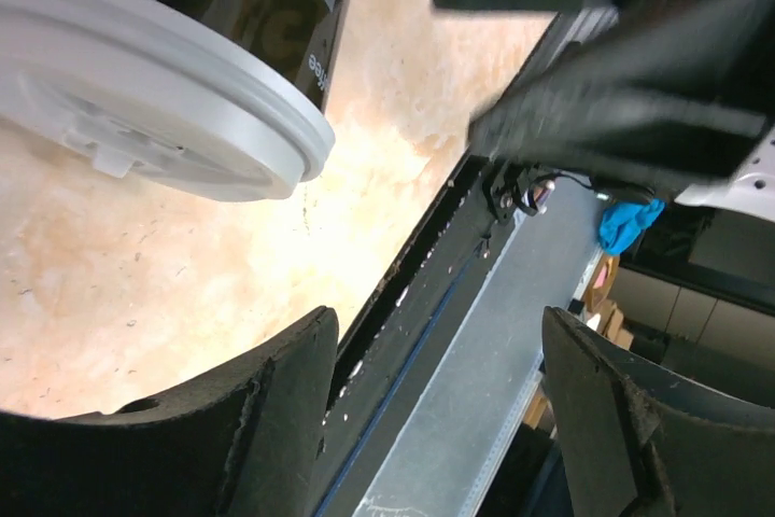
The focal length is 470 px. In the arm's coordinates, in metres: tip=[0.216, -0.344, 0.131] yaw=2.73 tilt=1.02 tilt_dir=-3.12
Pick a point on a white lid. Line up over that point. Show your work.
White lid: at (106, 72)
Where the gripper would land: (221, 229)
Offset right in the image ≈ -0.058 m
Offset up in the image ≈ 0.077 m
Image right, in the arm's axes = (cos(yaw), sin(yaw)) = (cos(2.73), sin(2.73)) = (-0.916, 0.400)
Image up, in the arm's axes = (-sin(yaw), cos(yaw)) = (-0.400, -0.916)
Move = offset right × image right + offset up × image up = -0.058 × (-0.916, 0.400) + 0.077 × (-0.400, -0.916) = (0.022, -0.094) m
Target = tip + move = (0.216, -0.344) + (0.022, -0.094) = (0.238, -0.438) m
Length of the move = √(0.022² + (-0.094)²) = 0.097 m
Lined up already (within 0.02 m)? 0.097 ≥ 0.02, so no
